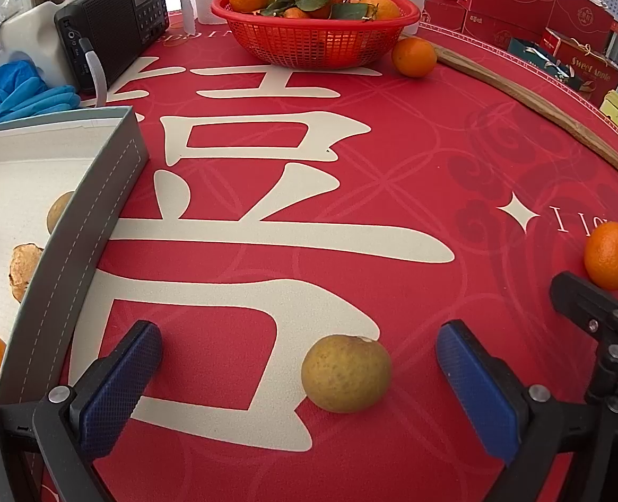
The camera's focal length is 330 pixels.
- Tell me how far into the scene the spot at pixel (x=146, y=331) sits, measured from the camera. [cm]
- 9.6 centimetres
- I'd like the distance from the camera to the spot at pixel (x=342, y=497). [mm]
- 83 millimetres
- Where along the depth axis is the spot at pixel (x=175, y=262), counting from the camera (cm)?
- 12.7 centimetres
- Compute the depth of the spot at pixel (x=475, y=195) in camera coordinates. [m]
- 0.153 metres
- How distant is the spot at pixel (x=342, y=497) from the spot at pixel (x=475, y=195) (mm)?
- 148 millimetres
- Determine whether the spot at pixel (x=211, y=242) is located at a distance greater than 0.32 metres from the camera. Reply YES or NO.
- NO
